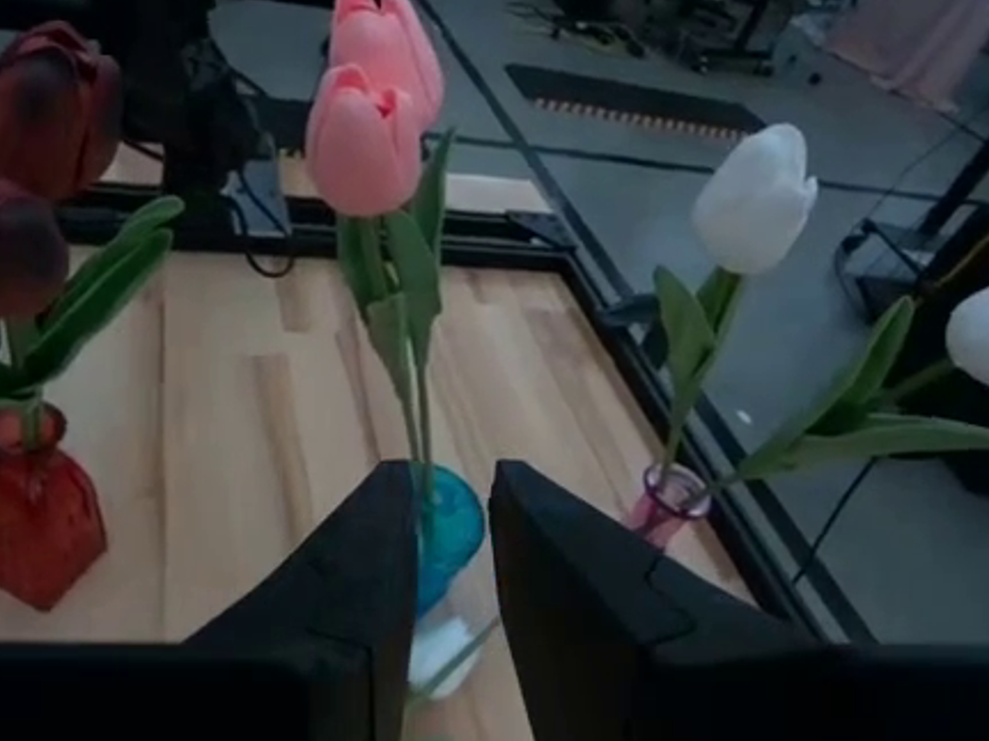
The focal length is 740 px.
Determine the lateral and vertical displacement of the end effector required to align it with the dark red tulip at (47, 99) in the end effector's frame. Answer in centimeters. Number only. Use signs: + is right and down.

(-9, -5)

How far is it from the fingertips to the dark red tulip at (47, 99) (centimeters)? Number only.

13

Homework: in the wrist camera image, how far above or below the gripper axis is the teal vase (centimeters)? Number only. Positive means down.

+16

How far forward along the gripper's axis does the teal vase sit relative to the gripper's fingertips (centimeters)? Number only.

23

